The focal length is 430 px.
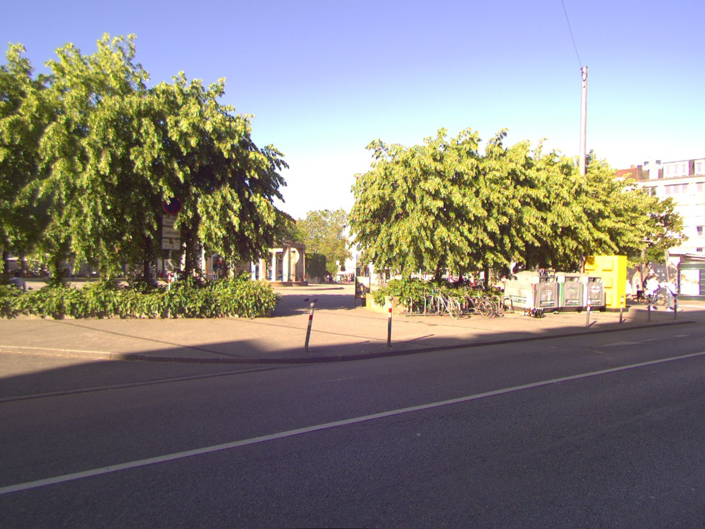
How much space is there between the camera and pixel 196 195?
13001mm

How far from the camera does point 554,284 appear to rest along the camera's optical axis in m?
17.9

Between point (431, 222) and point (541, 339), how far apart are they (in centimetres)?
631

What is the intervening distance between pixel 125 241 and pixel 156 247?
96cm

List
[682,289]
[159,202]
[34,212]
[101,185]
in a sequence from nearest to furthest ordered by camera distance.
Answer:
[101,185] < [159,202] < [34,212] < [682,289]

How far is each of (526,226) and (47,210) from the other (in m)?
16.6

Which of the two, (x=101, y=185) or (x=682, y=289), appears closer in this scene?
(x=101, y=185)

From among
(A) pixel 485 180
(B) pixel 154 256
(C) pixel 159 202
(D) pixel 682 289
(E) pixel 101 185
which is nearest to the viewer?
(E) pixel 101 185

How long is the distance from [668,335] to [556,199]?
8.64 m

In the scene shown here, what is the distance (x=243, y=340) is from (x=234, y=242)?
16.8 feet

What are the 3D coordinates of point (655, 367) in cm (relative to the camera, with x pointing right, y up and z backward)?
(497, -163, -738)

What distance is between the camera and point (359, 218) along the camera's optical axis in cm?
1807

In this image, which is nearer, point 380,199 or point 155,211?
point 155,211

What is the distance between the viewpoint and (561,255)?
20.6 meters

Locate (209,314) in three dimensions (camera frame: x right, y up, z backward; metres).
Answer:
(-4.57, -1.53, -13.60)

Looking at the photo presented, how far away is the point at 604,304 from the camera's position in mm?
19969

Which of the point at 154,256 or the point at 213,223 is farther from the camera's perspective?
the point at 154,256

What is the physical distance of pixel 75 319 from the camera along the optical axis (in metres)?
11.7

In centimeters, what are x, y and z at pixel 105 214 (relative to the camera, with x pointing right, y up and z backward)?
(-744, 146, -1272)

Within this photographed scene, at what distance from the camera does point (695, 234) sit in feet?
224

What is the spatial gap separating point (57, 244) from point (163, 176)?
12.1ft

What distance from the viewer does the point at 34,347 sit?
318 inches

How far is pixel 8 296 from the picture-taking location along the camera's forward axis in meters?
11.8
